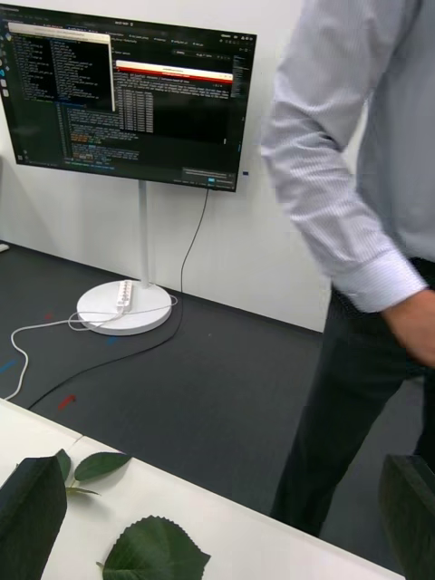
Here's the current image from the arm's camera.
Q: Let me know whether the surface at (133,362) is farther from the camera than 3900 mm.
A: no
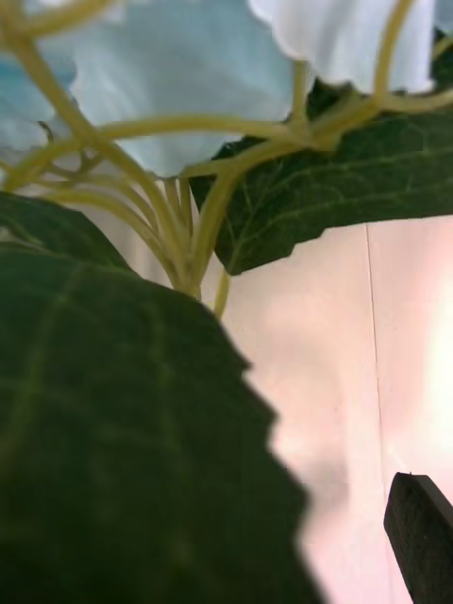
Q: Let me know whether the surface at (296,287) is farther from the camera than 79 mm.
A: yes
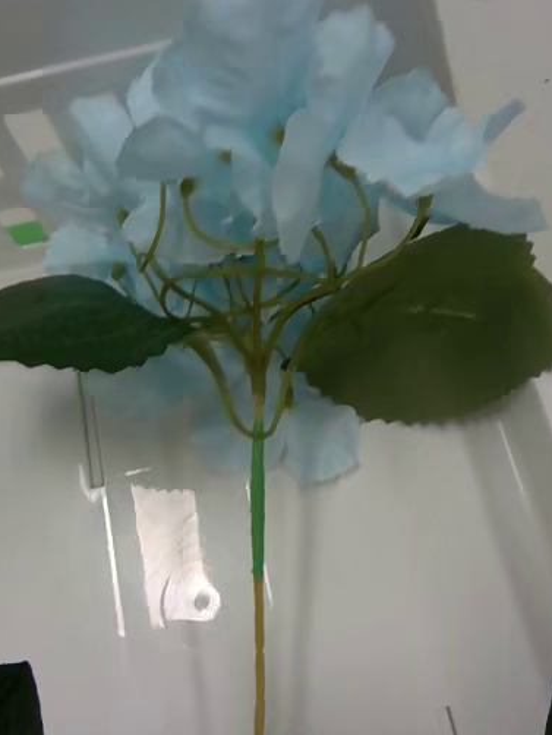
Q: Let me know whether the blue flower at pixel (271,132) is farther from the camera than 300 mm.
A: no
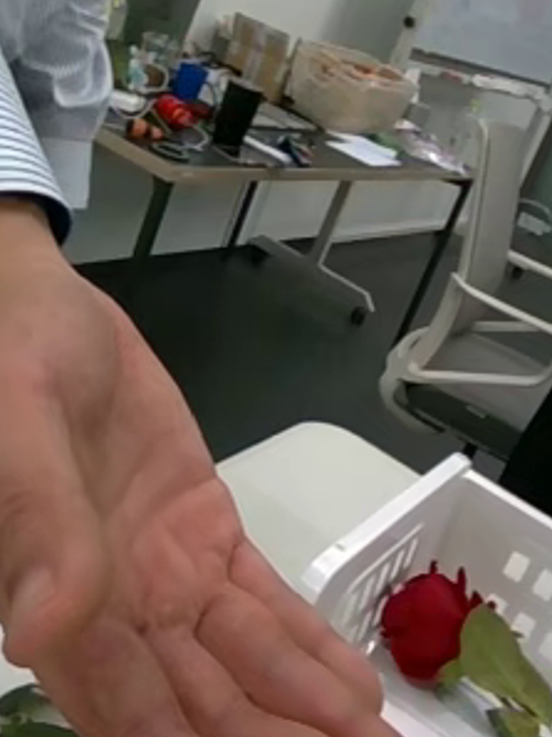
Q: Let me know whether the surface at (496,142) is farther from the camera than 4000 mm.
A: no
